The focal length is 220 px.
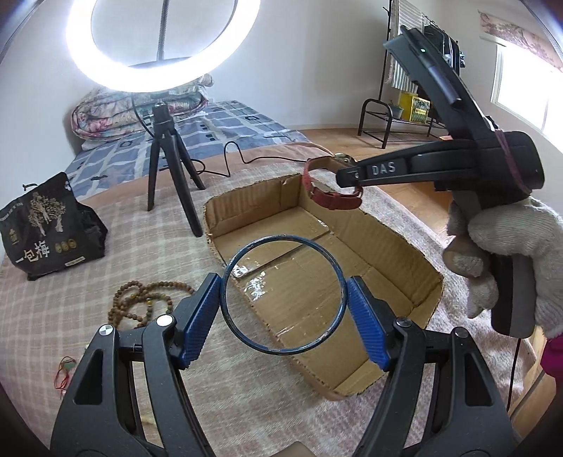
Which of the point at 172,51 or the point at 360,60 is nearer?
the point at 172,51

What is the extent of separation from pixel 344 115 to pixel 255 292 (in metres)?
2.085

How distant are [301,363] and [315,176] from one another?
15.08 inches

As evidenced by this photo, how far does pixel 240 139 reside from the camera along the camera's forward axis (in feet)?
2.161

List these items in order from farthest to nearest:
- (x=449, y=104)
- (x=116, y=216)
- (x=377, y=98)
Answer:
(x=377, y=98) → (x=116, y=216) → (x=449, y=104)

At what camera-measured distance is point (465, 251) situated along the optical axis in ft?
0.327

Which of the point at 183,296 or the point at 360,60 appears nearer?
the point at 183,296

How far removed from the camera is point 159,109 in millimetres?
235

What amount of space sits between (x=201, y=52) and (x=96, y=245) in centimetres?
31.8

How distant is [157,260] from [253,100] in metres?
1.557

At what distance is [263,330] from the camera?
20.3 cm

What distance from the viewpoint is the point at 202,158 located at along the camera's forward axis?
55.0 cm

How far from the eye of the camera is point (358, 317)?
9.0cm

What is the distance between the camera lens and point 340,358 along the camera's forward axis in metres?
0.175

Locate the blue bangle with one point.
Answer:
(282,294)

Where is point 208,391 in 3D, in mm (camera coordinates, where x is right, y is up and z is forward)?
(-68, -159, 147)

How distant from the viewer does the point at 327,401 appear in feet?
0.477

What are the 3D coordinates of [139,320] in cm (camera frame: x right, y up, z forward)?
(-15.4, -10.7, 17.8)
